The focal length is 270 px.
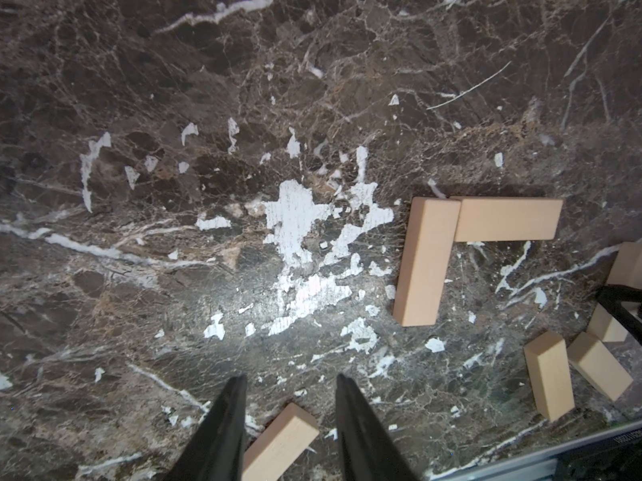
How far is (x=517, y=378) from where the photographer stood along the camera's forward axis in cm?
28.6

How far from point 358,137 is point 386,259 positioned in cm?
8.5

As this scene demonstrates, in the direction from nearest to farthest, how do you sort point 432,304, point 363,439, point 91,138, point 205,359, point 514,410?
point 363,439 → point 91,138 → point 205,359 → point 432,304 → point 514,410

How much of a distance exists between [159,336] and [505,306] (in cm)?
28.2

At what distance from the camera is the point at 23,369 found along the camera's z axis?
14.9 centimetres

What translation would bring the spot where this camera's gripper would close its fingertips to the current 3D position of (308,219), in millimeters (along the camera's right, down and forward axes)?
(1, -64, 87)

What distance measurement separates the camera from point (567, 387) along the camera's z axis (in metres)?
0.289

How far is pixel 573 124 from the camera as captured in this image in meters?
0.226

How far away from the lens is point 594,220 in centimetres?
26.0

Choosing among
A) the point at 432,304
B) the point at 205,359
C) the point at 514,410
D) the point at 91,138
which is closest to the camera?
the point at 91,138

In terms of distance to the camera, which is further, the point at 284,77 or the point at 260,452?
the point at 260,452

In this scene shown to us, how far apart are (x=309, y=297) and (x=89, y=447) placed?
0.184 meters

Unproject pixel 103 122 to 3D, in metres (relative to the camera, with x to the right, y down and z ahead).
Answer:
(-0.117, -0.059, 0.133)

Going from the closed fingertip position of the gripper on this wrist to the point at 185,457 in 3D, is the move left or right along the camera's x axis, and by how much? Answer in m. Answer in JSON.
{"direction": "left", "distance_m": 0.021}

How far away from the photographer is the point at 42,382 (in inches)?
6.07

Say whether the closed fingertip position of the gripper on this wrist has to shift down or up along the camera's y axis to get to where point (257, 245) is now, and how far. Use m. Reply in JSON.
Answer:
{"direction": "up", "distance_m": 0.047}

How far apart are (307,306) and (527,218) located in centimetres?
17.5

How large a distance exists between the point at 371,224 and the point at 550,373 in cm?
23.0

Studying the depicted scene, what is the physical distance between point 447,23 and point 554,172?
141 mm

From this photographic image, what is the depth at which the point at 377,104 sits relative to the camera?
0.577 ft

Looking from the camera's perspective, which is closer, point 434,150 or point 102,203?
point 102,203

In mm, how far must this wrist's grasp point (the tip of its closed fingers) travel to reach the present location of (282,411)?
142

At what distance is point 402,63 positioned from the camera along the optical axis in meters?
0.175

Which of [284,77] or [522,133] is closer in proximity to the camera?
[284,77]

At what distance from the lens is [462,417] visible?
0.914 feet

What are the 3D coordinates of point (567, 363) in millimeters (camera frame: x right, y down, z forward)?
(228, 108, 279)

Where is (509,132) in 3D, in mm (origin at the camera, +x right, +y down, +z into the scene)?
(134, -73, 211)
